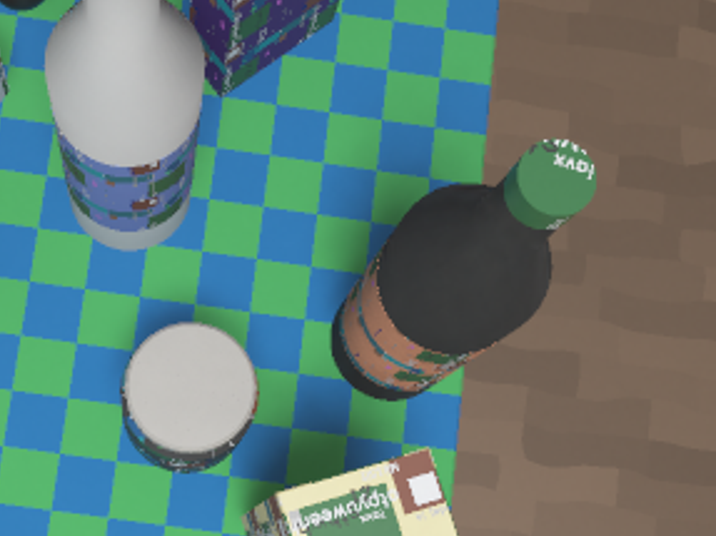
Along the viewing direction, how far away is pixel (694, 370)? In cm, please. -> The camera is 145.1 cm from pixel (694, 370).
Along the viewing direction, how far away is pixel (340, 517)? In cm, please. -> The camera is 50.9 cm from pixel (340, 517).
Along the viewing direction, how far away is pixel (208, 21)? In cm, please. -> The camera is 69.5 cm from pixel (208, 21).
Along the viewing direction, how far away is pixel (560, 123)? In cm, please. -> The camera is 150.5 cm from pixel (560, 123).
